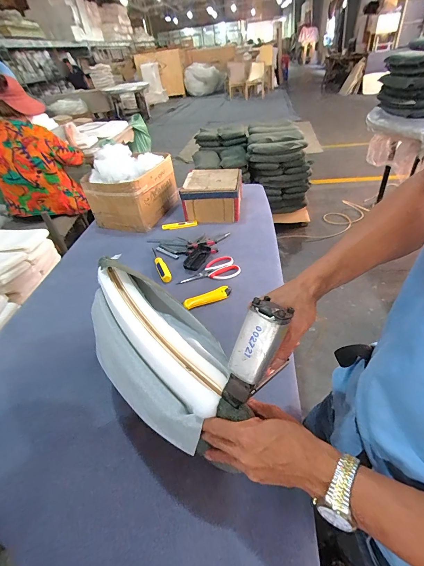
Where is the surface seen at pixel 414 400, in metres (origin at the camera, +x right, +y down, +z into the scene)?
(0.190, 0.111, 0.262)

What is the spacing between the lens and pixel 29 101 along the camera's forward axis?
194.5 cm

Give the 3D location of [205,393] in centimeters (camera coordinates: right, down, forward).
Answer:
(-0.8, 14.2, 36.0)

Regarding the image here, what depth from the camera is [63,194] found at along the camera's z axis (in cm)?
201.7

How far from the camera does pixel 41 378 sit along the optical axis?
62.4 centimetres

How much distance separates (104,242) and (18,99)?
1635 mm

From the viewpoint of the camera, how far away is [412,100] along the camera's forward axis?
166.8 cm

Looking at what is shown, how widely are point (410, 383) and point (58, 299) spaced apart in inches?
33.21

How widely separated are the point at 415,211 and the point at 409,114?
1.897 m

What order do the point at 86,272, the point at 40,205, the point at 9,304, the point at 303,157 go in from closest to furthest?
the point at 86,272, the point at 9,304, the point at 40,205, the point at 303,157

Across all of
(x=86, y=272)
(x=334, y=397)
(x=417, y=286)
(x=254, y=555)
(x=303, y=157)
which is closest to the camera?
(x=417, y=286)

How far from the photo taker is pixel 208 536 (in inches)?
15.52

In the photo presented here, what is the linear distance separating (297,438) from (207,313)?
0.445 meters

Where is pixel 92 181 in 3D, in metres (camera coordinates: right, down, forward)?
(-0.447, -0.382, 1.048)

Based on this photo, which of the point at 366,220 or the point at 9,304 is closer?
the point at 366,220

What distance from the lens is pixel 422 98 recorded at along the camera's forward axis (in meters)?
1.629

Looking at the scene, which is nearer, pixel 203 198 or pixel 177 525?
pixel 177 525

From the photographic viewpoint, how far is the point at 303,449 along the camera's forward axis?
298mm

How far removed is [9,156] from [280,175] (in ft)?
6.158

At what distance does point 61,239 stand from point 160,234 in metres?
1.287

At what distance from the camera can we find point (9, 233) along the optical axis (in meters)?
1.543

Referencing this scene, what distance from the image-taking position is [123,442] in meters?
0.505

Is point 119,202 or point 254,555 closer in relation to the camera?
point 254,555
